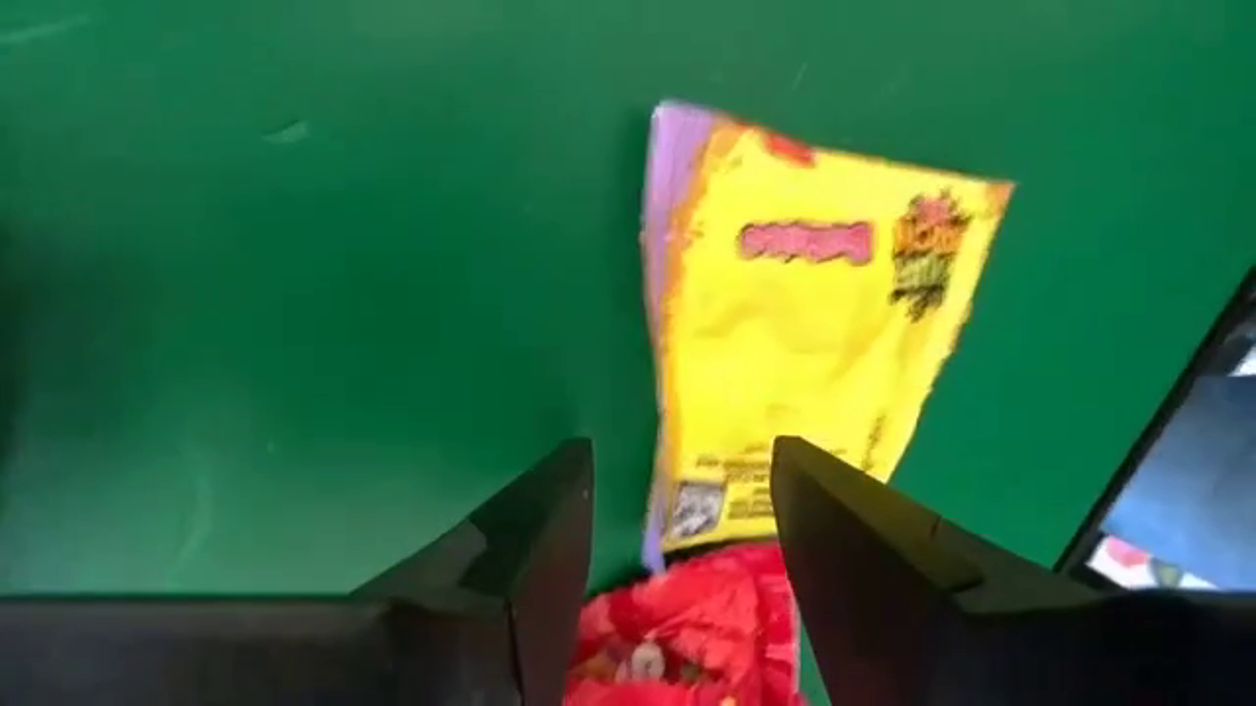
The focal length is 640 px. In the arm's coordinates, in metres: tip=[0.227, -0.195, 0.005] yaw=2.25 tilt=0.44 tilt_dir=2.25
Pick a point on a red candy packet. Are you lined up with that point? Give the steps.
Red candy packet: pixel (685, 638)
Spot straight below the gripper: (676, 455)
Gap right in the picture ≈ 0.001 m
Gap up in the picture ≈ -0.040 m
Picture right, in the arm's axes = (cos(yaw), sin(yaw)) = (cos(2.25), sin(2.25)) = (-0.628, 0.778)
Picture up, in the arm's axes = (-sin(yaw), cos(yaw)) = (-0.778, -0.628)
Move = gap right × picture right + gap up × picture up = 0.001 × (-0.628, 0.778) + (-0.040) × (-0.778, -0.628) = (0.030, 0.026) m
Goal = tip + move = (0.227, -0.195) + (0.030, 0.026) = (0.257, -0.169) m
Length of the move = √(0.030² + 0.026²) = 0.040 m
Lined up (within 0.02 m)? 0.040 ≥ 0.02, so no
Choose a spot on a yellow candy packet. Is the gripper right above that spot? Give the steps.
Yellow candy packet: pixel (815, 344)
Spot straight below the gripper: (676, 455)
Gap right in the picture ≈ 0.025 m
Gap up in the picture ≈ 0.018 m
Picture right, in the arm's axes = (cos(yaw), sin(yaw)) = (cos(2.25), sin(2.25)) = (-0.628, 0.778)
Picture up, in the arm's axes = (-sin(yaw), cos(yaw)) = (-0.778, -0.628)
Move = gap right × picture right + gap up × picture up = 0.025 × (-0.628, 0.778) + 0.018 × (-0.778, -0.628) = (-0.030, 0.008) m
Goal = tip + move = (0.227, -0.195) + (-0.030, 0.008) = (0.197, -0.187) m
Length of the move = √((-0.030)² + 0.008²) = 0.031 m
Lined up (within 0.02 m)? 0.031 ≥ 0.02, so no
